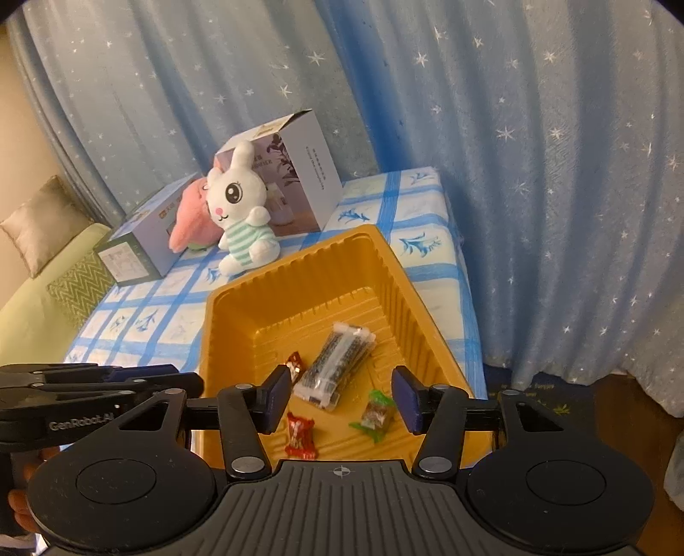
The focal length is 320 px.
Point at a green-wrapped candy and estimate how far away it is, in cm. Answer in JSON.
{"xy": [376, 412], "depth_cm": 25.2}
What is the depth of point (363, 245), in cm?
35.5
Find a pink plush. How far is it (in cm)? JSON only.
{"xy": [192, 223], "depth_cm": 55.8}
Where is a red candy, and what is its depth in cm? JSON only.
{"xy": [301, 436], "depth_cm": 25.6}
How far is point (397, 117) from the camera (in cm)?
56.1
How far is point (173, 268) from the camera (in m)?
0.628
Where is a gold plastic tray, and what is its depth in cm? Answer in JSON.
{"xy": [222, 308], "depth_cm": 36.2}
